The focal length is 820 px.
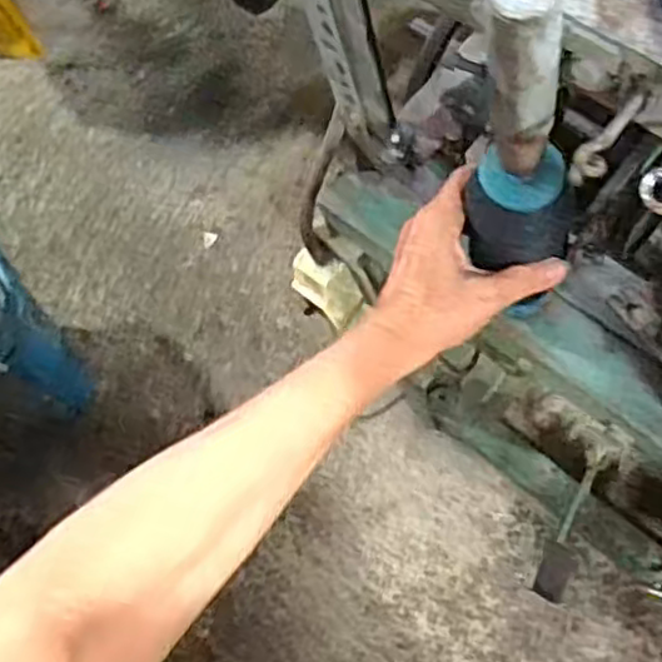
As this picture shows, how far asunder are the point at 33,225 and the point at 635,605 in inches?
48.90

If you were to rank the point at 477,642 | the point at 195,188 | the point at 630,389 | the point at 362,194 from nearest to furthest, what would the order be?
the point at 630,389 < the point at 362,194 < the point at 477,642 < the point at 195,188

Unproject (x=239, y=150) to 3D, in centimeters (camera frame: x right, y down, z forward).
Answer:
(-17.6, -35.4, 161.9)

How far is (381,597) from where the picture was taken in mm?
1286

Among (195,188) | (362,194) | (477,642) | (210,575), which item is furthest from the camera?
(195,188)

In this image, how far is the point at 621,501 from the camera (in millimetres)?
1303

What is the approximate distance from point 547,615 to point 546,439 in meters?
0.260

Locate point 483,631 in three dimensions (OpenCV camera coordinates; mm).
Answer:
(226, 425, 1249)

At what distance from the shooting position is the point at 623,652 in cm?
120.3

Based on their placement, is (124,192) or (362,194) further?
(124,192)

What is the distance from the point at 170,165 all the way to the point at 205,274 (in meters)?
0.267

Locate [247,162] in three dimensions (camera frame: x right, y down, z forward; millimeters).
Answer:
(-160, -329, 1608)

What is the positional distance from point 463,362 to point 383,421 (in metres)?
0.168

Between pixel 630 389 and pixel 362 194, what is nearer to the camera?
pixel 630 389

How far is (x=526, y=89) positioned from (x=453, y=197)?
13.8 centimetres

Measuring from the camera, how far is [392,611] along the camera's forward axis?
1.278 m

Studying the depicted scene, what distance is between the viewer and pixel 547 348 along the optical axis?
601mm

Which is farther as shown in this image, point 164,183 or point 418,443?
point 164,183

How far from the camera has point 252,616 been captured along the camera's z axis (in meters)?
1.289

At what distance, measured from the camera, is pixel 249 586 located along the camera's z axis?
1.293 m

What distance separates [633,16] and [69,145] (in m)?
1.553

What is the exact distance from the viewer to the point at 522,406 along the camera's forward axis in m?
1.366

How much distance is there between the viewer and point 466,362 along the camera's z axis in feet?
4.167
